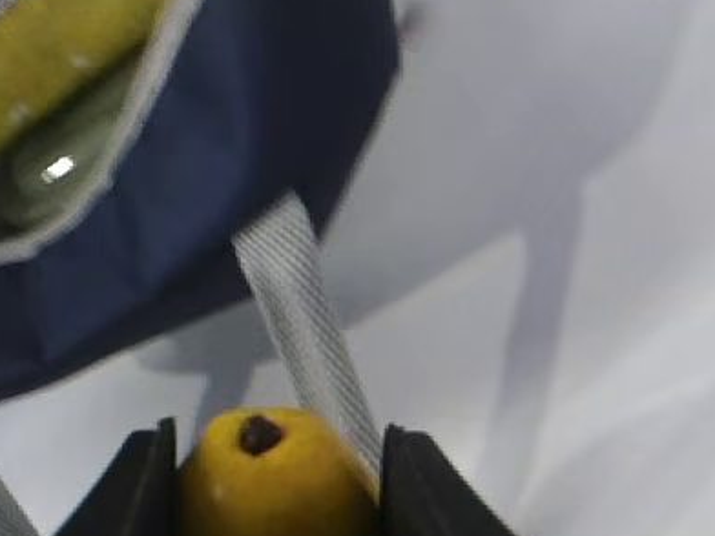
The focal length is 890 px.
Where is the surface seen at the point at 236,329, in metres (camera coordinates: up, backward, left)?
(-0.023, -0.328, 0.045)

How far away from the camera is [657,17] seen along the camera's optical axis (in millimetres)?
322

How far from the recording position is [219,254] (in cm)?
21.2

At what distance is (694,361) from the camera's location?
23.8cm

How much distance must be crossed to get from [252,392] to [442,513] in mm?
218

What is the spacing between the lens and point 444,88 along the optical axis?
13.87 inches

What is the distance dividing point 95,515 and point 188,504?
0.064ft

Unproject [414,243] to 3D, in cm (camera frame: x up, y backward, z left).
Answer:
(0.8, -31.0, -2.0)

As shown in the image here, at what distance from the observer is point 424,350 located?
11.03 inches

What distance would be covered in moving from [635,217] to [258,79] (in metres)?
0.129

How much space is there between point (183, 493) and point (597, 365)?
165mm

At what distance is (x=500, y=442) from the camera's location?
0.249 meters

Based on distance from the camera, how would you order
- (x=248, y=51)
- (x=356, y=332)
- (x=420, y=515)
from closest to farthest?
(x=420, y=515)
(x=248, y=51)
(x=356, y=332)

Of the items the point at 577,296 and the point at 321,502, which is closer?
the point at 321,502

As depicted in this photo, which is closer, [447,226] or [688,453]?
[688,453]

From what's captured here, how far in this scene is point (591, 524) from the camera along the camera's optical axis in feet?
0.736

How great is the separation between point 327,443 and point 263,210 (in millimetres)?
104

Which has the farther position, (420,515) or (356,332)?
(356,332)

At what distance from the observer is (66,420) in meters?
0.338

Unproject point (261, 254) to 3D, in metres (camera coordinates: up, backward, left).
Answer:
(0.003, -0.208, 0.022)

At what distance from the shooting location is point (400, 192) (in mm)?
328

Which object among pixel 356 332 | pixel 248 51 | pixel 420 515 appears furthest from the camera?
pixel 356 332

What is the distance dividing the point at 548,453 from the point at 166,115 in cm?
13.1
